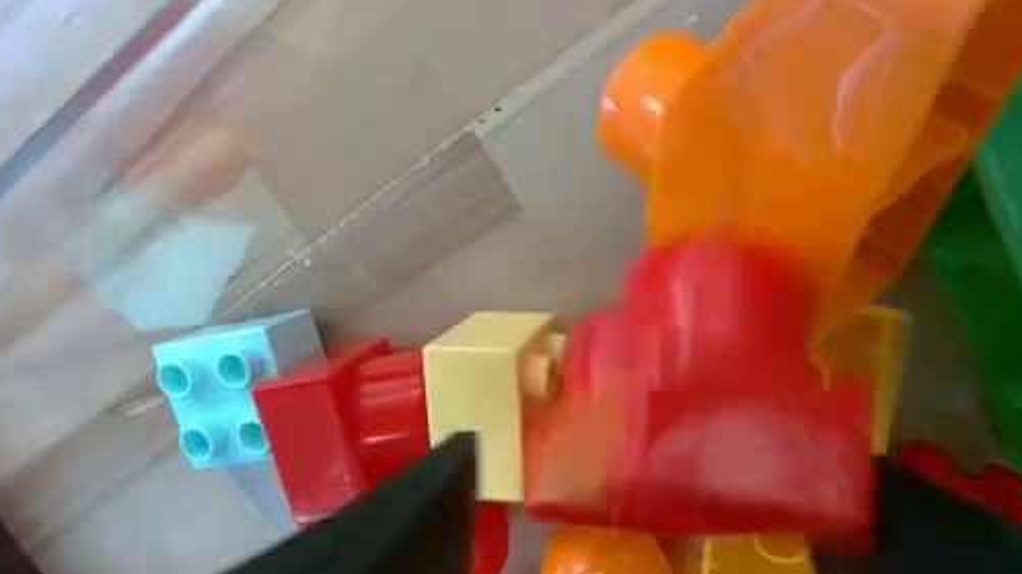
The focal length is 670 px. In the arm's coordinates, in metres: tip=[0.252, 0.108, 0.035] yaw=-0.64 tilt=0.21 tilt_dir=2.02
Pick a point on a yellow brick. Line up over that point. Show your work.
Yellow brick: at (494, 356)
Going straight down, the gripper lands at: (662, 367)
Error right in the image ~ -0.031 m
Error up in the image ~ 0.011 m
Image right, in the arm's axes = (cos(yaw), sin(yaw)) = (cos(-0.64), sin(-0.64)) = (0.802, -0.597)
Image up, in the arm's axes = (-sin(yaw), cos(yaw)) = (0.597, 0.802)
Move = error right * image right + error up * image up = -0.031 * (0.802, -0.597) + 0.011 * (0.597, 0.802) = (-0.018, 0.027) m
New position = tip + move = (0.252, 0.108) + (-0.018, 0.027) = (0.234, 0.135) m
Length of the move = sqrt((-0.018)**2 + 0.027**2) = 0.032 m
Lined up before the move (within 0.02 m)? 0.032 >= 0.02, so no
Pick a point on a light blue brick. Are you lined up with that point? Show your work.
Light blue brick: at (214, 363)
Going straight down, the gripper lands at: (662, 367)
Error right in the image ~ -0.102 m
Error up in the image ~ 0.003 m
Image right, in the arm's axes = (cos(yaw), sin(yaw)) = (cos(-0.64), sin(-0.64)) = (0.802, -0.597)
Image up, in the arm's axes = (-sin(yaw), cos(yaw)) = (0.597, 0.802)
Move = error right * image right + error up * image up = -0.102 * (0.802, -0.597) + 0.003 * (0.597, 0.802) = (-0.080, 0.063) m
New position = tip + move = (0.252, 0.108) + (-0.080, 0.063) = (0.172, 0.171) m
Length of the move = sqrt((-0.080)**2 + 0.063**2) = 0.102 m
Lined up (within 0.02 m)? 0.102 >= 0.02, so no
